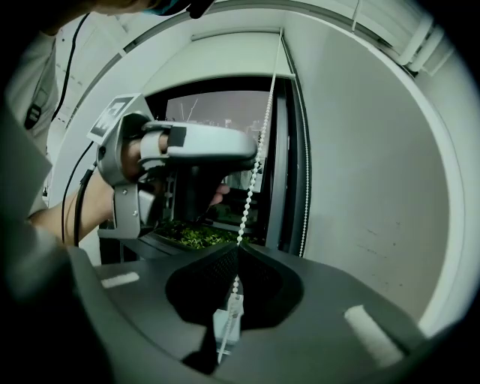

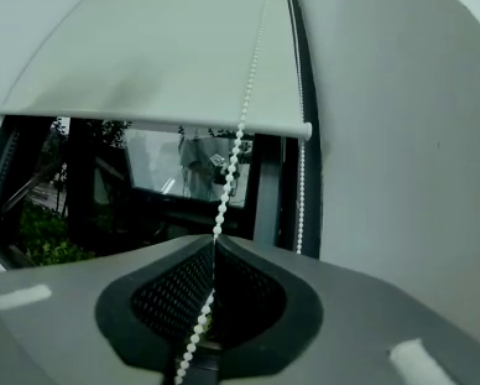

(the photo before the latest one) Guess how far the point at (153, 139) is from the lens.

81 millimeters

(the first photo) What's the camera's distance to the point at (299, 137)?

246 millimeters

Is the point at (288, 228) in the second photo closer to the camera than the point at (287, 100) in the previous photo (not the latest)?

yes

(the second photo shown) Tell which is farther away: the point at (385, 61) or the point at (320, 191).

the point at (320, 191)

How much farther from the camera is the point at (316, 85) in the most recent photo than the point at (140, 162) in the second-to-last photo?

180 millimeters

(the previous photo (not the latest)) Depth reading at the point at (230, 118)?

496 millimeters

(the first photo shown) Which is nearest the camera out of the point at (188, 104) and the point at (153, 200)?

the point at (153, 200)

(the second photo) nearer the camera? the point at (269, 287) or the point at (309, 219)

the point at (269, 287)

